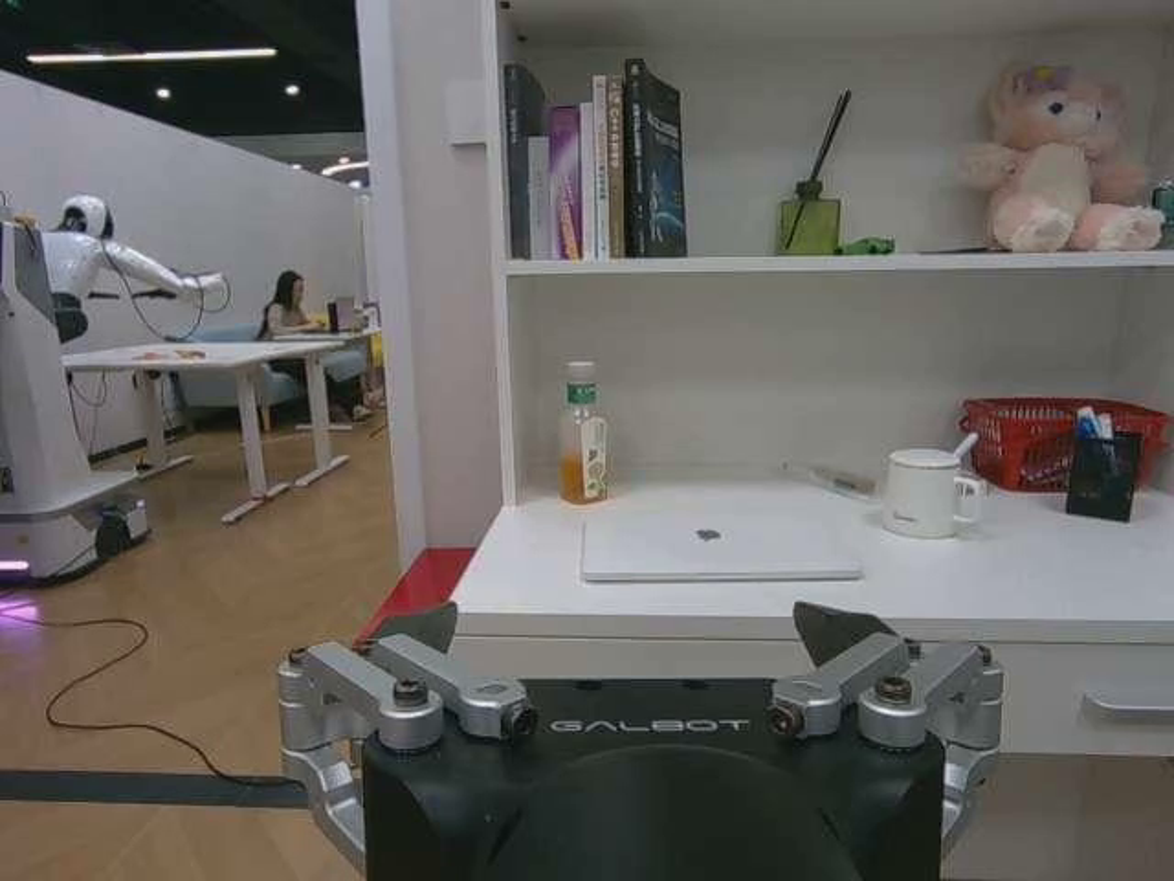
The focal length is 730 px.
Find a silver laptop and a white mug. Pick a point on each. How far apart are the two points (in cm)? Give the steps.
Silver laptop: pixel (674, 546), depth ~ 86.5 cm
White mug: pixel (930, 500), depth ~ 88.2 cm
Gap in the image plane ~ 32.2 cm
Depth gap = 88.2 - 86.5 = 1.7 cm
Total distance = sqrt(gap in the image plane**2 + depth gap**2) = sqrt(32.2**2 + 1.7**2) = 32.2 cm
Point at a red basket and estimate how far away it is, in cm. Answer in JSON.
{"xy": [1020, 454], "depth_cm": 105.4}
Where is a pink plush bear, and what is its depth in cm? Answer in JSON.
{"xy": [1061, 184], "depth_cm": 100.5}
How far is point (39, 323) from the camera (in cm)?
258.9
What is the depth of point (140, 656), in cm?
216.3
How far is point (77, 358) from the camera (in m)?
3.233
